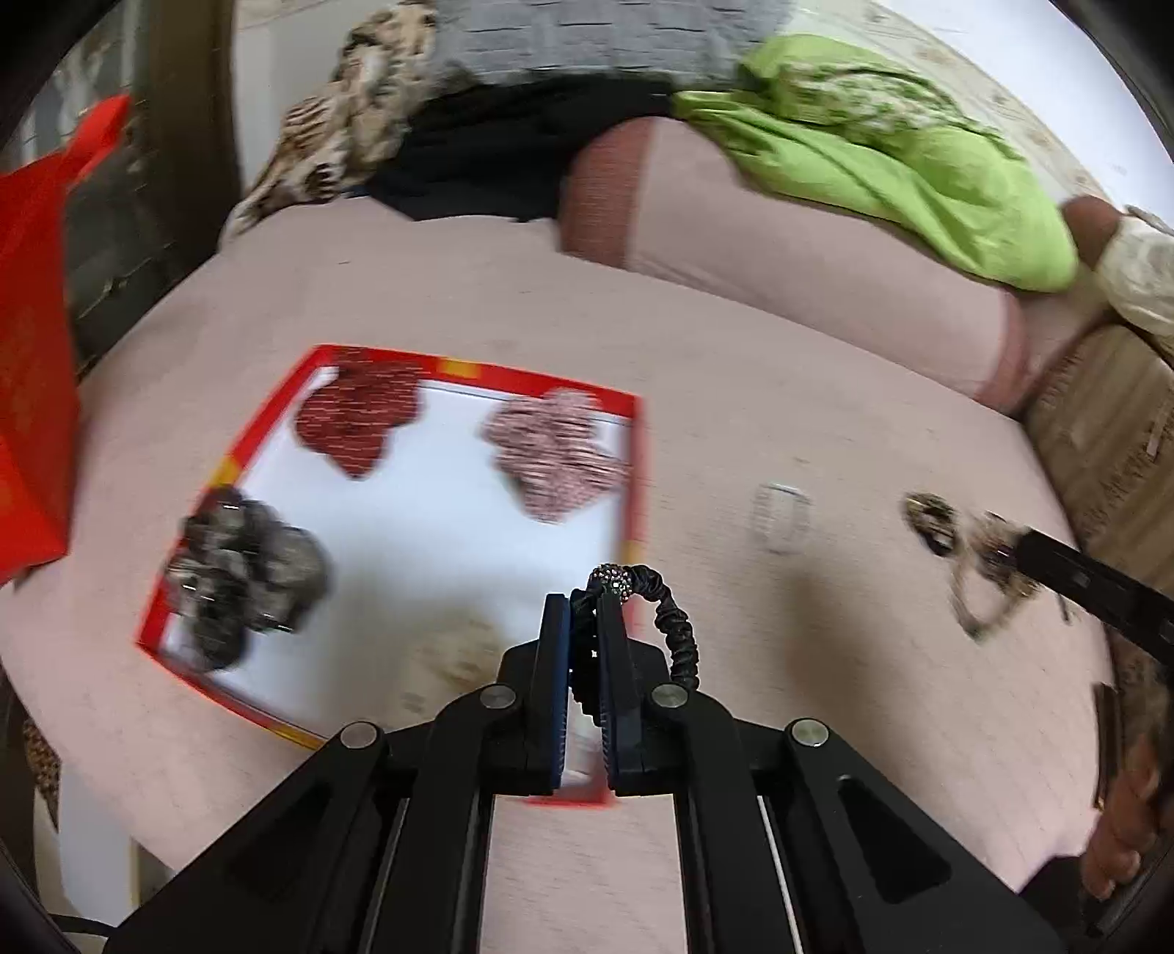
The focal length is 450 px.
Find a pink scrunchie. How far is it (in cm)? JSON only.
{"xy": [557, 456], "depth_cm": 26.3}
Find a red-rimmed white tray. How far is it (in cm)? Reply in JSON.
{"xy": [631, 448], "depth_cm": 30.3}
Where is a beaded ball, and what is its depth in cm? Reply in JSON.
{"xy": [613, 581], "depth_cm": 12.8}
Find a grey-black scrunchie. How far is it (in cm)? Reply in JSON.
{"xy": [243, 573], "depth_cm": 16.7}
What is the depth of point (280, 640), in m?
0.190
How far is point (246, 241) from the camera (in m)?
0.470
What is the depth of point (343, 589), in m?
0.214
